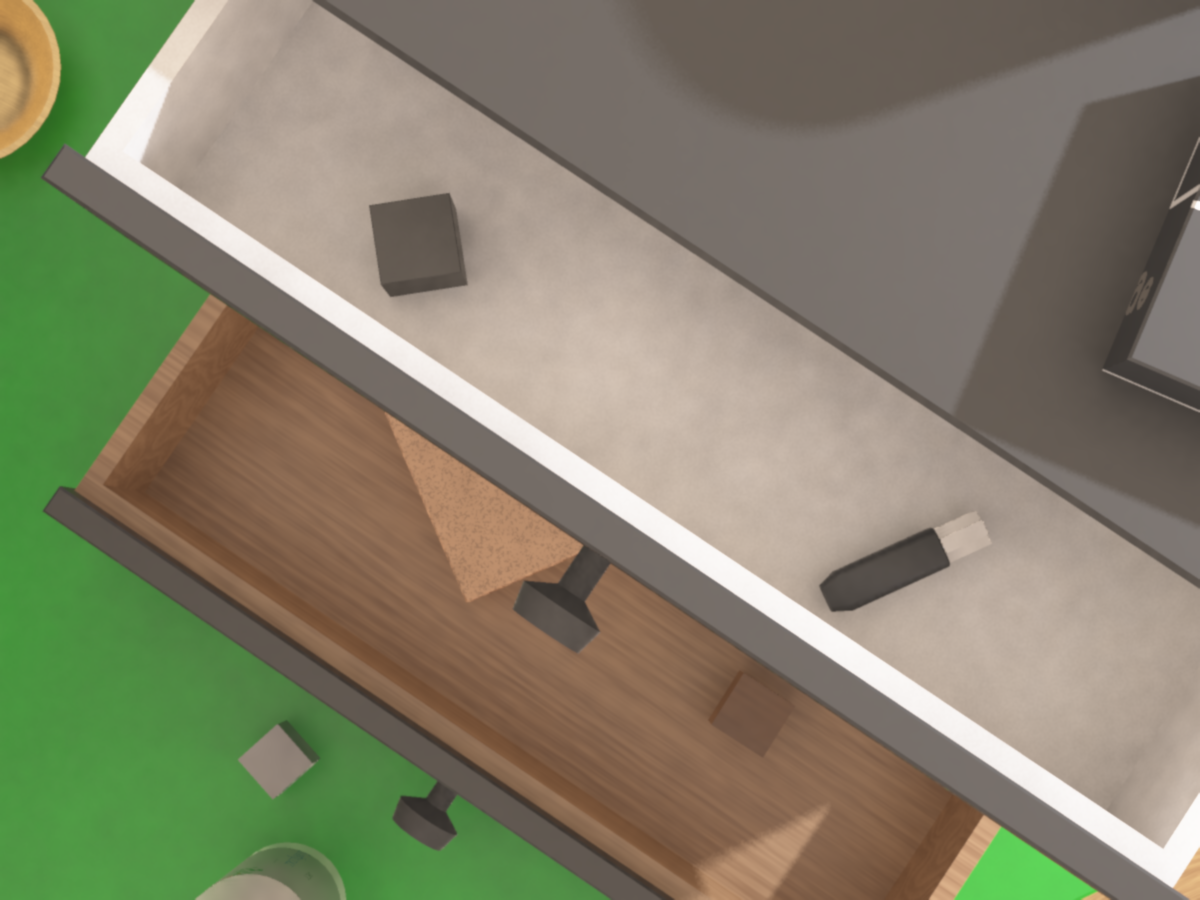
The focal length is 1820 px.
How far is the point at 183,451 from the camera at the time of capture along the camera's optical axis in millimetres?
789

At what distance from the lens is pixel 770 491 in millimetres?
590

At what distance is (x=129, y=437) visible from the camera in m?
0.724

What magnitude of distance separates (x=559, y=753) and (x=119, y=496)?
0.214 metres

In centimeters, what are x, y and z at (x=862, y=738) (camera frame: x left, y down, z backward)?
(-11.3, 12.4, -77.9)

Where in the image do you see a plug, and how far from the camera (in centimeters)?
(903, 563), 57.6 centimeters

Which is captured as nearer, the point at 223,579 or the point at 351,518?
the point at 223,579

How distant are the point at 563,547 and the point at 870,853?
0.612 ft

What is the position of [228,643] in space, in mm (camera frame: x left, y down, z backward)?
(163, 85, -799)

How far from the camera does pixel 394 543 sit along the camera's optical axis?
786 mm

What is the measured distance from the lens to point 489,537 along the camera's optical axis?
0.757m

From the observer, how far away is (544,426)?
0.591 m

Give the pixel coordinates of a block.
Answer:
[279,759]

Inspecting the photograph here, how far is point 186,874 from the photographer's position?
792mm

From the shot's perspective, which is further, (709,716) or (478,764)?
(709,716)

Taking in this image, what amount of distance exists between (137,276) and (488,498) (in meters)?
0.194

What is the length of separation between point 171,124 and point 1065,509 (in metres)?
0.307

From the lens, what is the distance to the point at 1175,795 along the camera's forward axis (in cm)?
53.4

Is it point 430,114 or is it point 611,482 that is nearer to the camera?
point 611,482
